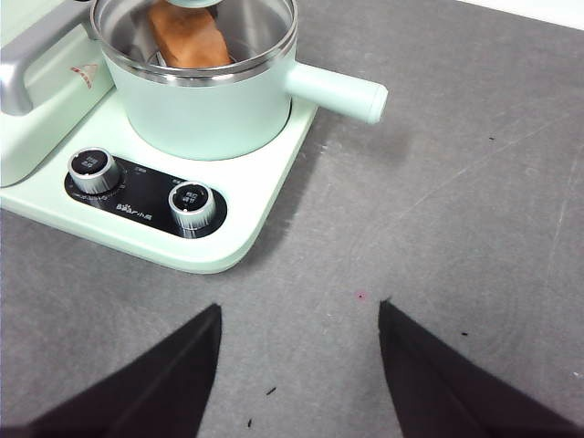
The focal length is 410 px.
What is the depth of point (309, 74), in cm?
33.5
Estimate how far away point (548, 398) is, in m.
0.32
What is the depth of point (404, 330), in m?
0.10
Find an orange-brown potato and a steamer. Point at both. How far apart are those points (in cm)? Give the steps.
Orange-brown potato: pixel (187, 37), depth: about 32.2 cm
Steamer: pixel (205, 104), depth: about 30.4 cm
Difference in the image plane: about 5.9 cm
Depth difference = 32.2 - 30.4 = 1.8 cm
Total distance = sqrt(difference in the image plane^2 + depth difference^2) = sqrt(5.9^2 + 1.8^2) = 6.2 cm
